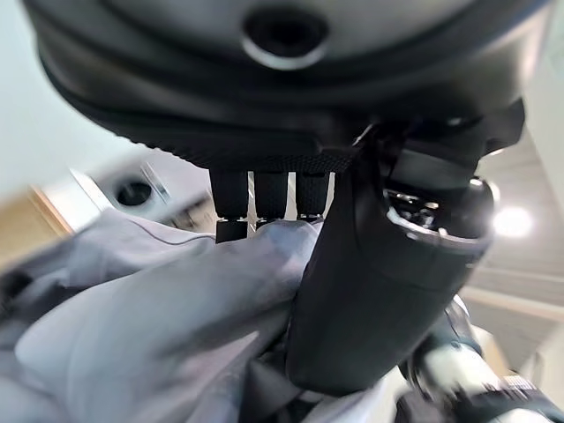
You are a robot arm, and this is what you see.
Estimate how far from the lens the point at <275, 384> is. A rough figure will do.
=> 9 cm
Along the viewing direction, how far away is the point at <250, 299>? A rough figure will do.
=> 9 cm
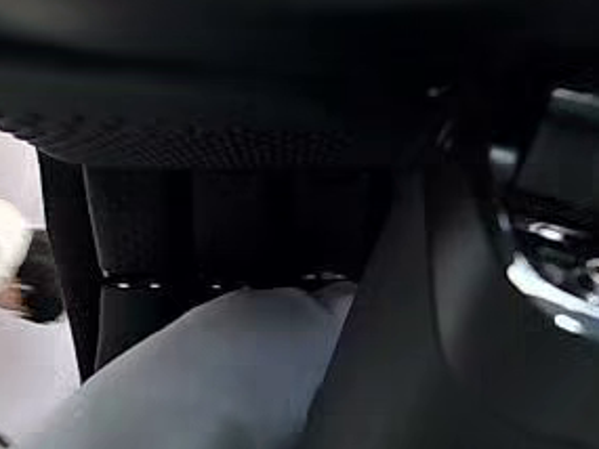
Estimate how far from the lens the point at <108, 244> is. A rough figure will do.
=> 11 cm
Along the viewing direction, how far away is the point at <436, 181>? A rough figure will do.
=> 6 cm
